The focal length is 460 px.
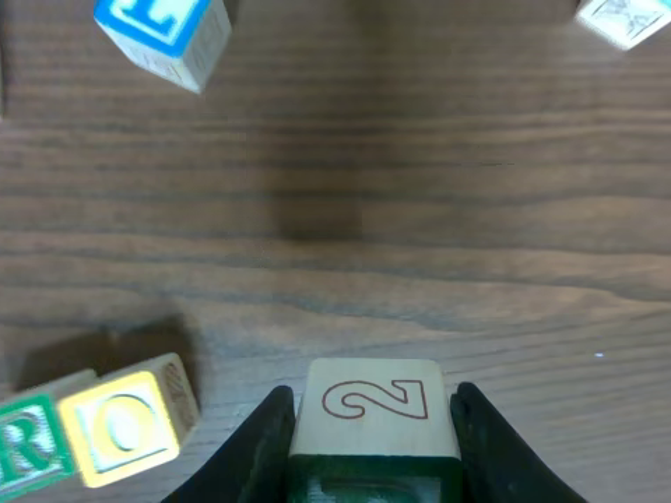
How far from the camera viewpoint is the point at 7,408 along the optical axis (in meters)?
0.144

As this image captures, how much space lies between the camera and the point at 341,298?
0.180 meters

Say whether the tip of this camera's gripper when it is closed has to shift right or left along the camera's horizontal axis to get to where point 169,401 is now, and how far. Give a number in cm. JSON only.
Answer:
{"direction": "left", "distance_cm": 5.9}

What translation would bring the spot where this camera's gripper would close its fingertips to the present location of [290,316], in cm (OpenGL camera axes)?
(-2.3, 0.8, -8.4)

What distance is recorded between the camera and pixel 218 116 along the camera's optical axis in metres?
0.180

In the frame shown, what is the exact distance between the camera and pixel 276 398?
3.43 inches

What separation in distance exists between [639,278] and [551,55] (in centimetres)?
10.4

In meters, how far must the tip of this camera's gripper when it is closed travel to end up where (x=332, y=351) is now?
0.085

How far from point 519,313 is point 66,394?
16.7 centimetres

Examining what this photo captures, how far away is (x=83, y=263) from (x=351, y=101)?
0.120 m

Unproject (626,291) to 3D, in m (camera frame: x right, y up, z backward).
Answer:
(0.126, -0.017, -0.187)

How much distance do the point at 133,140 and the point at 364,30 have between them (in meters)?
0.101

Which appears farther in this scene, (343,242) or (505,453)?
(343,242)

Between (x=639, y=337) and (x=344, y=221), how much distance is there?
137mm

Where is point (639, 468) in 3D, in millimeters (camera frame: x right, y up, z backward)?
(131, -94, -185)

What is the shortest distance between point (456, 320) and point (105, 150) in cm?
15.2

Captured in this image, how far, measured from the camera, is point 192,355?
0.579ft

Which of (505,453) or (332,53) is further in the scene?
(332,53)

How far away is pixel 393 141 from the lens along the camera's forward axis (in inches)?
7.22

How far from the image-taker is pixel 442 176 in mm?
184

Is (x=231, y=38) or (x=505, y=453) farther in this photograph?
(x=231, y=38)

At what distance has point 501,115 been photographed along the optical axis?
18.6cm

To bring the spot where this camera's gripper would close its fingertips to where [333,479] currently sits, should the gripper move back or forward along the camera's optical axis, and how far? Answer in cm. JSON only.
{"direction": "back", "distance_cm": 2.2}

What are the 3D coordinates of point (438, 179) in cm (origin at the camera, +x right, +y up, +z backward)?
(4.2, 2.9, -18.4)

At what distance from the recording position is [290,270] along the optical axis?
0.179 metres
